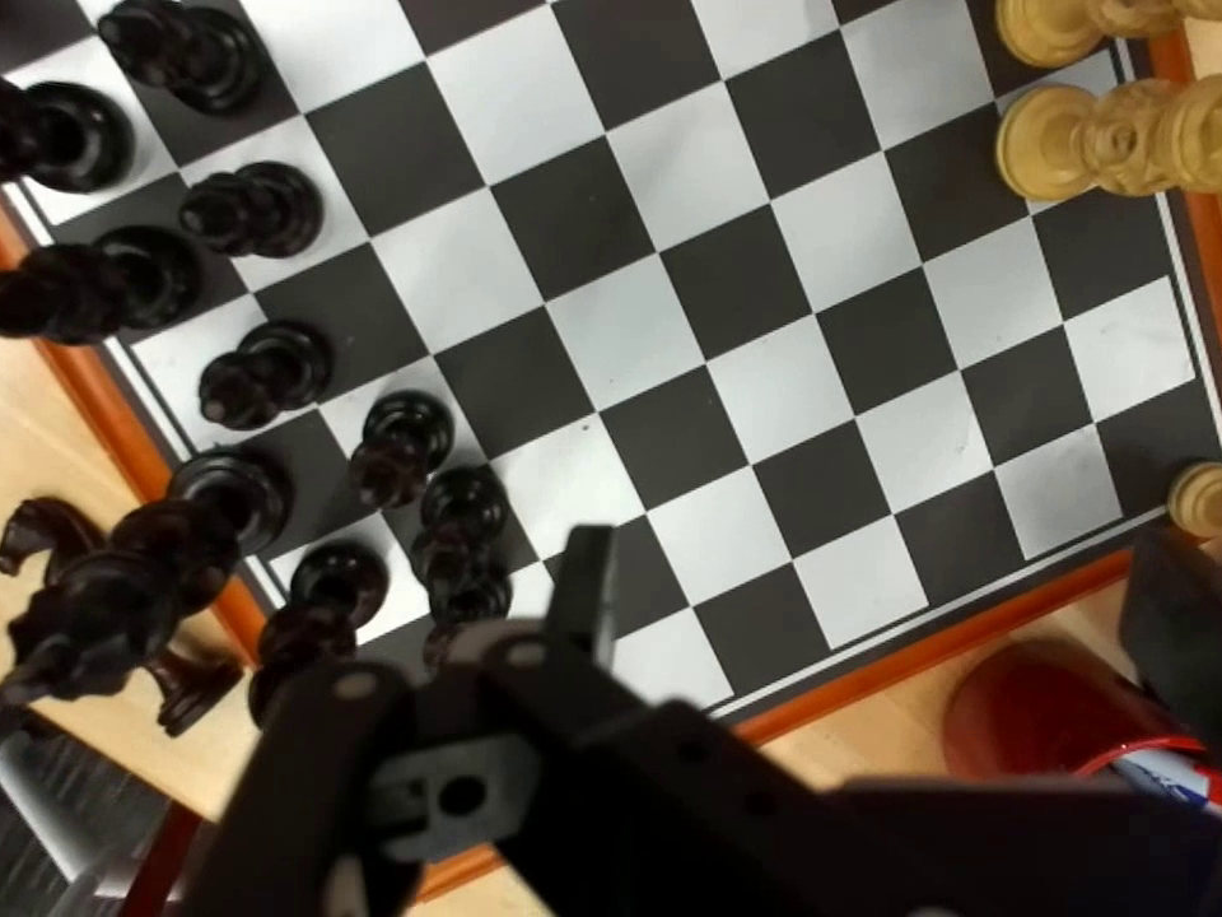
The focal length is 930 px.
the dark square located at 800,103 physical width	1.5 inches
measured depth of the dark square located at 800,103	11.5 inches
